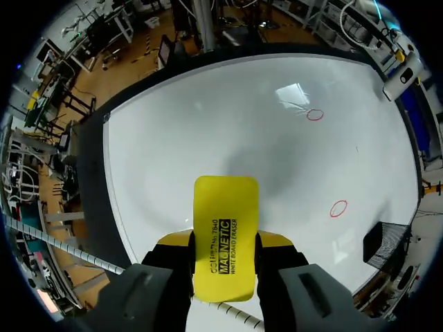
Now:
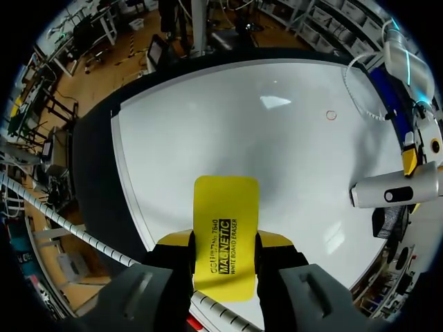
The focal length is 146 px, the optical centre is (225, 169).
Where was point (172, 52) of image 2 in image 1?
[180, 51]
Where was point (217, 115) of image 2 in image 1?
[176, 120]
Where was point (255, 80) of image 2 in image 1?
[222, 81]
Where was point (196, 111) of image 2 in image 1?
[161, 116]
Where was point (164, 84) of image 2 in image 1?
[142, 93]
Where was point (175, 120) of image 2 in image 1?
[144, 125]
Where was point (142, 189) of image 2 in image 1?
[117, 182]
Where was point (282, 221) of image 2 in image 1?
hidden
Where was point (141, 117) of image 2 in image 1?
[122, 123]
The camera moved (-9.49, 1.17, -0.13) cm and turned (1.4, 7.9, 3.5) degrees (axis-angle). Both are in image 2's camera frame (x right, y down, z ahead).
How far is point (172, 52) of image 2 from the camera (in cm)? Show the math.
Same point in image 1: (180, 51)
Lens distortion: too large to triangulate
Depth by eye ≈ 67.6 cm
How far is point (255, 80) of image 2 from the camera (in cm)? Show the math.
Same point in image 1: (222, 81)
Lens distortion: too large to triangulate
Depth by eye ≈ 21.5 cm
